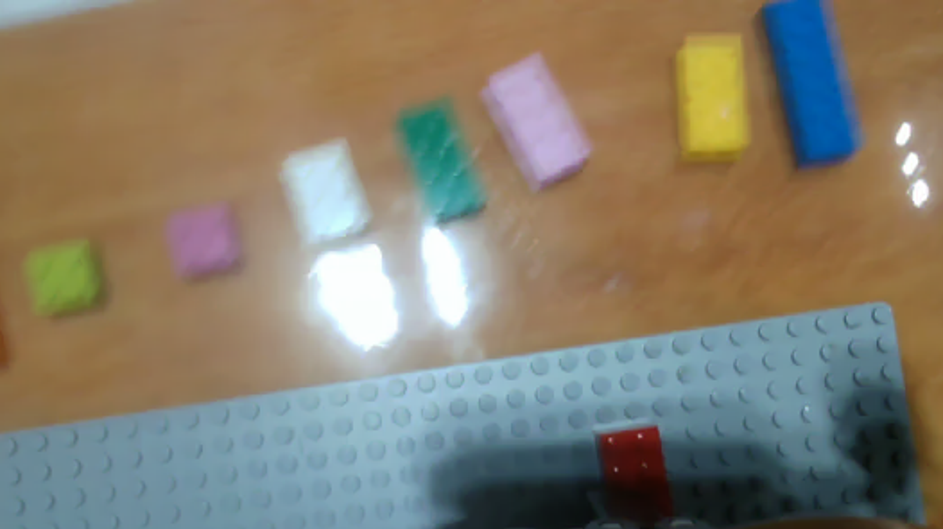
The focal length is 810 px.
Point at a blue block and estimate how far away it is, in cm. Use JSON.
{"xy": [823, 63], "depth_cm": 22.5}
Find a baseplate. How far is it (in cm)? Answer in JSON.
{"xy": [155, 528], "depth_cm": 21.8}
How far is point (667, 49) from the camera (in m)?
0.234
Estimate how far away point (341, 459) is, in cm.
22.1
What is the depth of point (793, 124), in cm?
22.8
